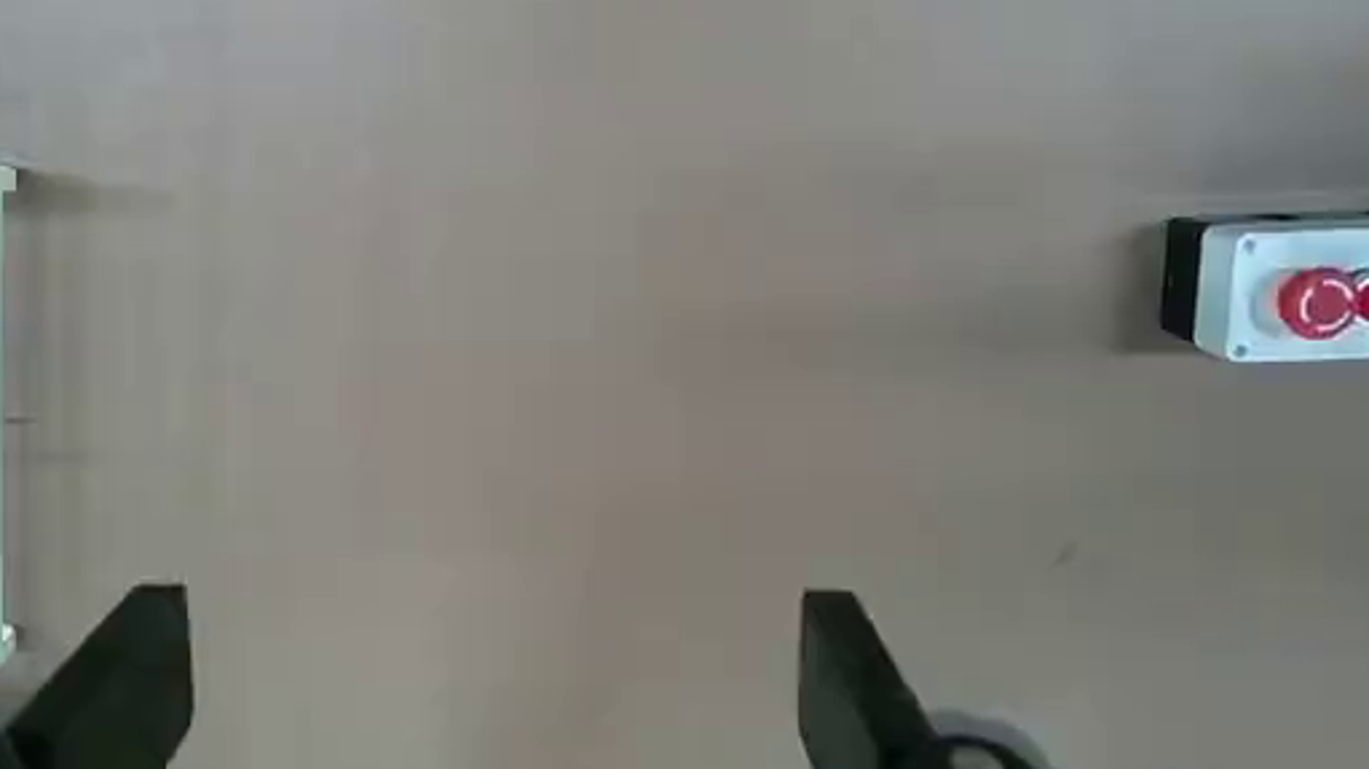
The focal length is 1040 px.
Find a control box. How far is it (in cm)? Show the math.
Pixel: (1263, 288)
Opposite edges: (1284, 215), (1284, 360)
Size in the image = 360 - 215 = 145 px
Actual size: about 7.8 cm
Distance from the camera = focal length * actual size / size in the image = 1040 * 7.8 / 145 = 55.9 cm
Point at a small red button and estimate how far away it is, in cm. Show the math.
Pixel: (1316, 296)
Opposite edges: (1318, 269), (1318, 338)
Size in the image = 338 - 269 = 69 px
Actual size: about 3.7 cm
Distance from the camera = focal length * actual size / size in the image = 1040 * 3.7 / 69 = 55.8 cm
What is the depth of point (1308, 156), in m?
0.603
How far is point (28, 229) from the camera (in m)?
0.613
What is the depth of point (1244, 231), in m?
0.551
